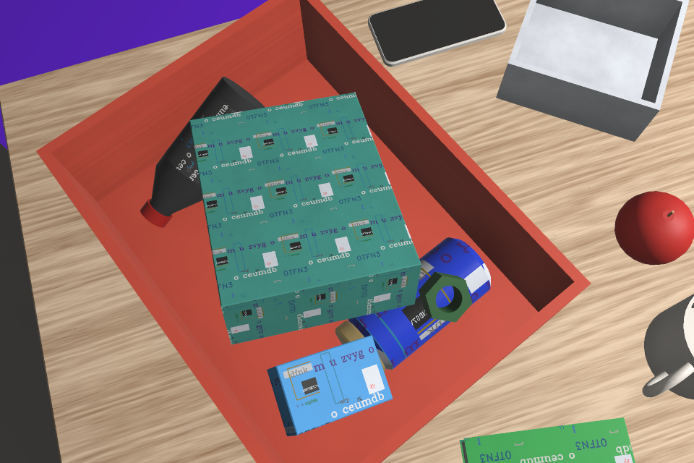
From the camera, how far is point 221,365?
2.193 feet

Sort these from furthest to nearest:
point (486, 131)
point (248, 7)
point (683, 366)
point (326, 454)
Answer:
point (248, 7) → point (486, 131) → point (326, 454) → point (683, 366)

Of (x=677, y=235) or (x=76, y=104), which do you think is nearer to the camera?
(x=677, y=235)

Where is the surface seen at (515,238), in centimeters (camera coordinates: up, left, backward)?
(-0.6, -15.0, -61.5)

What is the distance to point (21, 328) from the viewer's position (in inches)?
31.09

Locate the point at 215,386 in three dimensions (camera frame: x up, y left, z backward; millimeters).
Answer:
(-123, 105, -546)

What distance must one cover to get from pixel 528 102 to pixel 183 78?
1.205ft

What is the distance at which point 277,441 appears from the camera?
0.643 m

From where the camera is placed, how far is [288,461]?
2.090 ft

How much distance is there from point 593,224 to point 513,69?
0.181 meters

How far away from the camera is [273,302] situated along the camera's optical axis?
1.655ft

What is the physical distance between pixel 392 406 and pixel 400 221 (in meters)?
0.207

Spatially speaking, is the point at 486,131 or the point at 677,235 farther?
the point at 486,131

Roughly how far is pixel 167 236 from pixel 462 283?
0.313m

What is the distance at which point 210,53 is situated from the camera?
26.06 inches

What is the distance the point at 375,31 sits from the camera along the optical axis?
79.1 cm

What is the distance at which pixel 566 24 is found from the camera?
2.607 feet

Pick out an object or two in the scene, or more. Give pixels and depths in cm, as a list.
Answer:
- box (329, 385): 56.1 cm
- nut (456, 302): 61.3 cm
